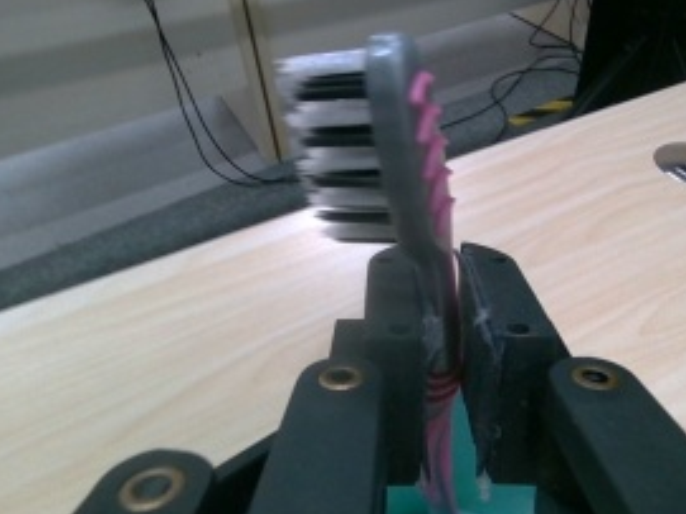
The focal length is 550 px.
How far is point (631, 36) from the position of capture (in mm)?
1323

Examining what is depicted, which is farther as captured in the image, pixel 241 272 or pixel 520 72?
pixel 520 72

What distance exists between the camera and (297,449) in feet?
0.20

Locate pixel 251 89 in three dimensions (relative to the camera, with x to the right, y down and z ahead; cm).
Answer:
(-22.5, -41.8, 139.5)

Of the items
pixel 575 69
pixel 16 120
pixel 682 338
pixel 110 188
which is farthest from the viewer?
pixel 575 69

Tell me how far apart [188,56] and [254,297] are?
1118 millimetres

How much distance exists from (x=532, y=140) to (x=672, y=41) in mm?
1178

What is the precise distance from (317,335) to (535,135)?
0.23 meters

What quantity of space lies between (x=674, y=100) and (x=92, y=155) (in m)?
1.60

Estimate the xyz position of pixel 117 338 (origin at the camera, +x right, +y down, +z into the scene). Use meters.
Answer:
(-0.121, 0.044, 0.308)

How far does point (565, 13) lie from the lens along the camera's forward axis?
72.23 inches

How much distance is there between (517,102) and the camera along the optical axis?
171.4cm

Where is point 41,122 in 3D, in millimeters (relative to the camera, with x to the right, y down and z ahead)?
(-647, -290, 1232)

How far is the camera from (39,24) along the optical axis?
1.11 metres

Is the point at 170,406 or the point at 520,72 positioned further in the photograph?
the point at 520,72

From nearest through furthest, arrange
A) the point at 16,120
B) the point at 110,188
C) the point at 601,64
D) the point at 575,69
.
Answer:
the point at 16,120
the point at 601,64
the point at 110,188
the point at 575,69

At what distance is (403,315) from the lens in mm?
83

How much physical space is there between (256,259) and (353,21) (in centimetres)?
122.5

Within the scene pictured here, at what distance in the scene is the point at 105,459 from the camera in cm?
25.8

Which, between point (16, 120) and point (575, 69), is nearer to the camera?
point (16, 120)

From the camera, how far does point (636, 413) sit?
0.204 ft

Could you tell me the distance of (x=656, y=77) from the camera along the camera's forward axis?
1.34 m

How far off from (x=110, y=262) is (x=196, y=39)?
0.56 metres
